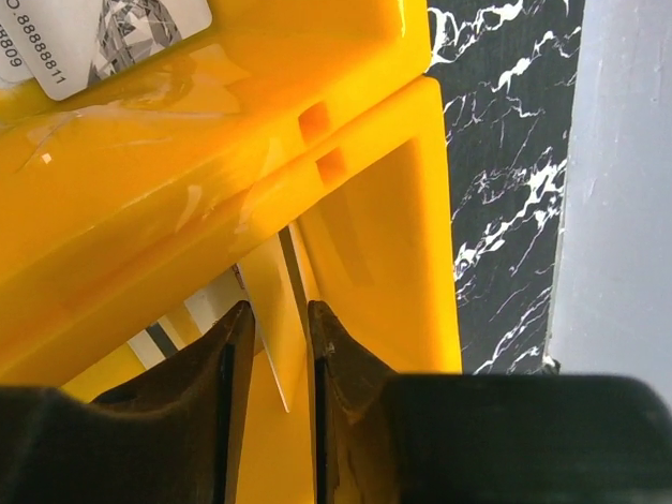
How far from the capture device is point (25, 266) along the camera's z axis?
6.3cm

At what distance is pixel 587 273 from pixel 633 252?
5.2 centimetres

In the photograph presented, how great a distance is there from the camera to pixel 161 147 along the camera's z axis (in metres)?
0.080

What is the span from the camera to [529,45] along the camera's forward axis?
0.869ft

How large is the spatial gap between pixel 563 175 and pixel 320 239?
25.1cm

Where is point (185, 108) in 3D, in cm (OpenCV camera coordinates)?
(-3.1, -2.9, 9.2)

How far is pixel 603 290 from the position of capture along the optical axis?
431 mm

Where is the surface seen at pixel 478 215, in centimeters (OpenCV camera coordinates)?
(8.8, -2.3, 29.6)

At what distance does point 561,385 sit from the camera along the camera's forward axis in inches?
1.37

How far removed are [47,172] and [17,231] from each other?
0.016 meters

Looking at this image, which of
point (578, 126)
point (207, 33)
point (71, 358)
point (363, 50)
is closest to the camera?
point (71, 358)

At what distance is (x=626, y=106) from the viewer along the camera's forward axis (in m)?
0.330

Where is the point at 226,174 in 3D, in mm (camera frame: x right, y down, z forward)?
(-19, -13, 79)

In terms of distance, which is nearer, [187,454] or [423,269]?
[187,454]

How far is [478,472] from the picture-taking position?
0.101 ft

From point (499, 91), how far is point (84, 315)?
0.253 meters

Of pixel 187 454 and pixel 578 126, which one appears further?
pixel 578 126

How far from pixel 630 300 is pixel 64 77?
17.67 inches

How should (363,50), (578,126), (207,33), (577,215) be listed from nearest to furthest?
(363,50) → (207,33) → (578,126) → (577,215)

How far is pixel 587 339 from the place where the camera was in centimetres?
47.9

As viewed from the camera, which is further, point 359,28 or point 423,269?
point 423,269

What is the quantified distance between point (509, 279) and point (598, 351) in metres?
0.188

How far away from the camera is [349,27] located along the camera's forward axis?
0.099 m
